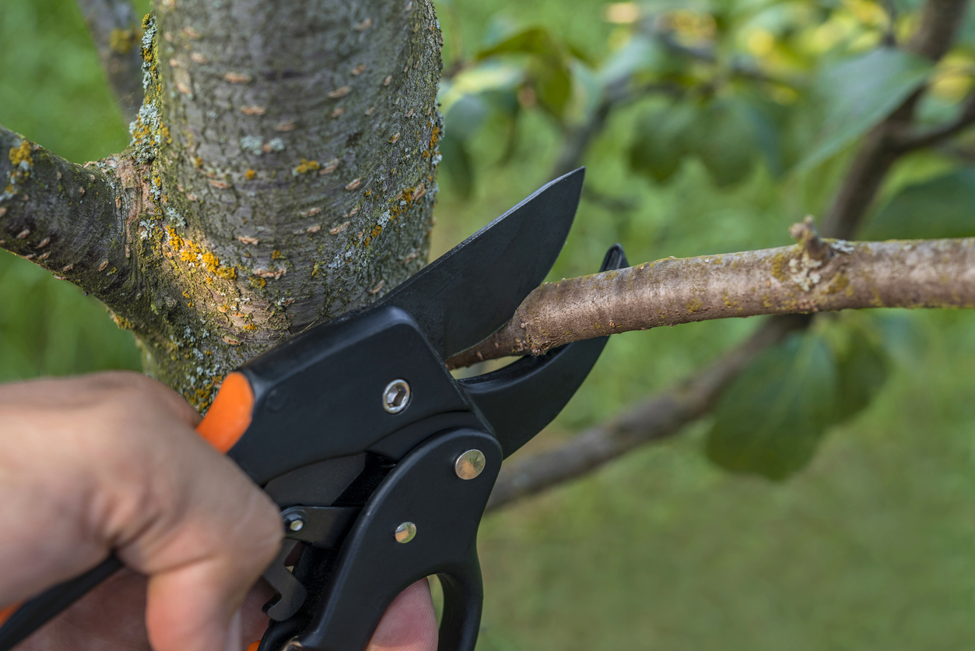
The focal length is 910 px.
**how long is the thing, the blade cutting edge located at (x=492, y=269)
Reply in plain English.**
It's 4.5 centimetres long.

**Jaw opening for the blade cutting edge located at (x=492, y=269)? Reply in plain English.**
I'd put it at 1.7 centimetres.

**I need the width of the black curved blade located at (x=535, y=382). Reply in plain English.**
Roughly 1.5 centimetres.

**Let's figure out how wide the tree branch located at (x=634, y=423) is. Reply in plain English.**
I'd say 1.3 centimetres.

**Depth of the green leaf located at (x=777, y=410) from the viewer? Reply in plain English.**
The depth is 32.2 centimetres.

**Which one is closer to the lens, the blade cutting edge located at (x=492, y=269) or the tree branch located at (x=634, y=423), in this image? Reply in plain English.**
The blade cutting edge is closer to the camera.

